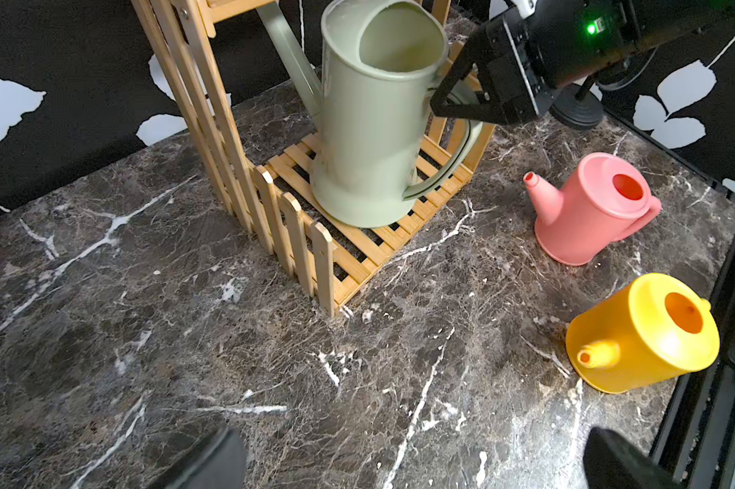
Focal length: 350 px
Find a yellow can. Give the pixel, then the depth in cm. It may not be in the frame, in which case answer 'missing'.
[643, 337], 33.6 cm
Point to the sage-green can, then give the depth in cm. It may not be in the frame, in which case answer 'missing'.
[376, 119], 32.9 cm
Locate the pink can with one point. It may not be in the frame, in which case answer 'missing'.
[595, 212]
